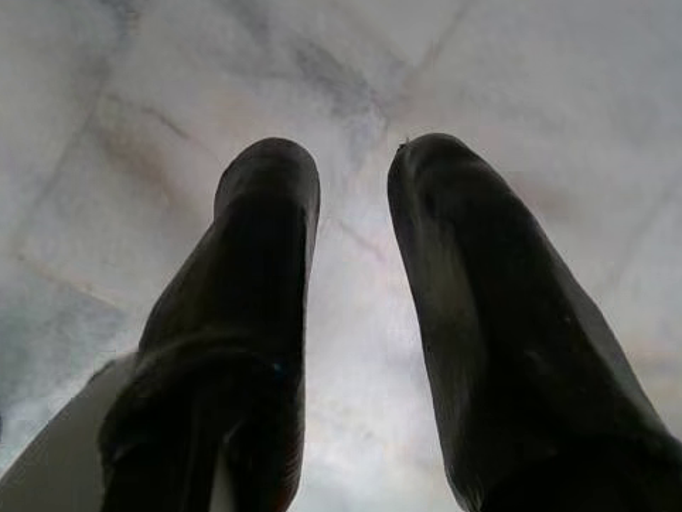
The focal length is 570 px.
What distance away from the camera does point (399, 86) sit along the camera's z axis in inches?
24.99

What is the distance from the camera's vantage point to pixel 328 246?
0.64m

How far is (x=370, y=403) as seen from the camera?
667mm

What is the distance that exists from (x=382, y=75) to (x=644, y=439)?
60.3 centimetres

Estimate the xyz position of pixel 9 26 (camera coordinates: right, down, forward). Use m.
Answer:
(-0.349, -0.242, 0.579)

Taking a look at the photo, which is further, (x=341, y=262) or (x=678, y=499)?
(x=341, y=262)

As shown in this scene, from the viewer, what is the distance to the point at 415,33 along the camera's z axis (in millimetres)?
633

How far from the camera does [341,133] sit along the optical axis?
63.1 centimetres

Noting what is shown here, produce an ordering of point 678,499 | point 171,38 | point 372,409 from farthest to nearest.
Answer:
1. point 372,409
2. point 171,38
3. point 678,499

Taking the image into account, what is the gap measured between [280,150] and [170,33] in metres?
0.58

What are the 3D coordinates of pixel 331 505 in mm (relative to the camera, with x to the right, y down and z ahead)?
(-10, 292, 674)

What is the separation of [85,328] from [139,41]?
1.039 feet

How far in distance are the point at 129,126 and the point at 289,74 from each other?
0.18 m

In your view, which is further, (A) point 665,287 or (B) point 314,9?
(A) point 665,287

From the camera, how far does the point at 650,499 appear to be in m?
0.07

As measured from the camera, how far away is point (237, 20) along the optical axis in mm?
606

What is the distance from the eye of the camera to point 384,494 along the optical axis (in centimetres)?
67.9

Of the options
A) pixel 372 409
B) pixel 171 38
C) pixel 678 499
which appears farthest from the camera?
pixel 372 409

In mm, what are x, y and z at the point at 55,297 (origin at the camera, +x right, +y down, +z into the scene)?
(-308, 44, 612)

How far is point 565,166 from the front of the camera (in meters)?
0.67

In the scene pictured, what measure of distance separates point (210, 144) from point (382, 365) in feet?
1.04

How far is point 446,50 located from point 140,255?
1.363 feet
